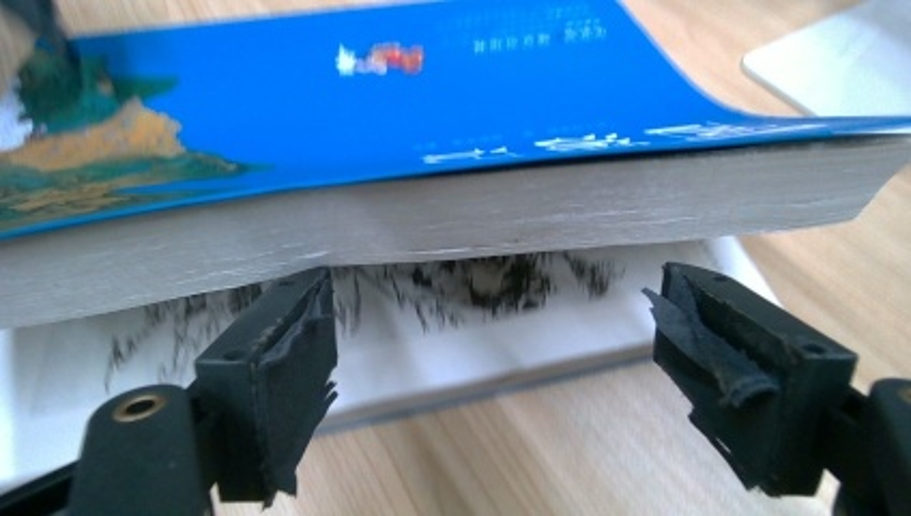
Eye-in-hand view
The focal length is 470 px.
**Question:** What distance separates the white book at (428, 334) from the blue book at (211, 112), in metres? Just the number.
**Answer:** 0.106

